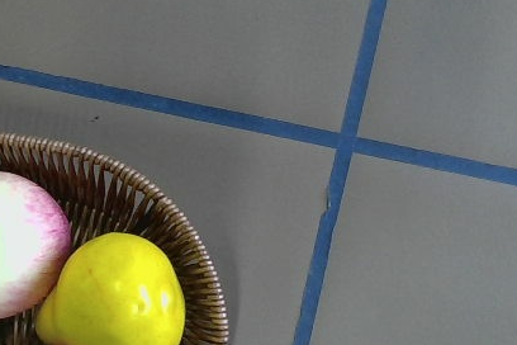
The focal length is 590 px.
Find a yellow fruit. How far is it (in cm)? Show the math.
Pixel: (112, 310)
Edges: (59, 276), (183, 328)
Size in pixels = sqrt((183 - 59)**2 + (328 - 276)**2) = 134 px
Actual size ~ 7.1 cm
Depth = focal length * actual size / size in pixels = 590 * 7.1 / 134 = 31.3 cm
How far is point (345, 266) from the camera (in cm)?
36.6
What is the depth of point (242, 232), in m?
0.37
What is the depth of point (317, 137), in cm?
36.6
